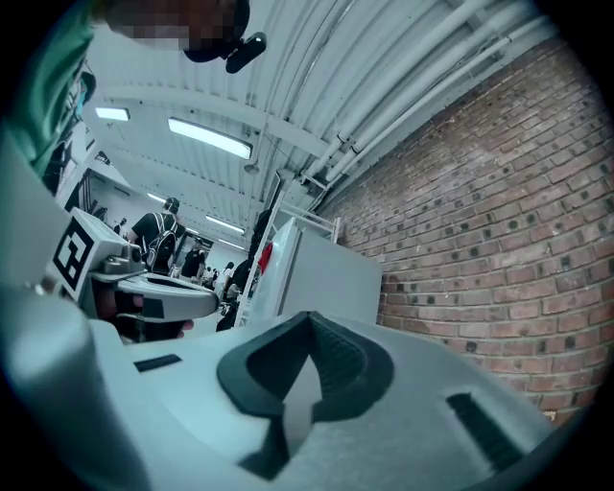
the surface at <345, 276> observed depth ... 61.9 cm.
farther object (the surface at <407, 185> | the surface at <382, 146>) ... The surface at <382, 146>.
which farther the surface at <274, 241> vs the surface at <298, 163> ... The surface at <298, 163>.
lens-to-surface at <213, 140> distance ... 127.9 cm.
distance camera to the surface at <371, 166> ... 131.1 cm.
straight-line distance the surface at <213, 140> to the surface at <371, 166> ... 178.0 cm.
